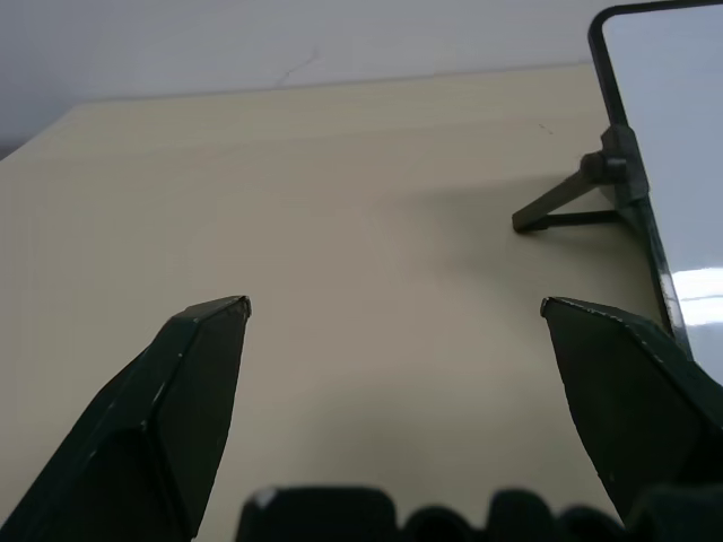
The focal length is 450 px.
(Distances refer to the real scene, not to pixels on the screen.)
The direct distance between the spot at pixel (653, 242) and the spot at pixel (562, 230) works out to 103 millimeters.
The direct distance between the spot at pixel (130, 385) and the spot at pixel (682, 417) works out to 78 millimeters.
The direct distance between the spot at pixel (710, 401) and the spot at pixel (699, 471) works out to 10 millimeters.
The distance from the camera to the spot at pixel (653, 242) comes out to 168 millimeters.
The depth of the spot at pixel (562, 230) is 269 millimeters.
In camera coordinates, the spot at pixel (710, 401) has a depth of 60 millimeters.
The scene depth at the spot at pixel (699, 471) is 60 millimeters.
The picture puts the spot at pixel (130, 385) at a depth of 63 millimeters.
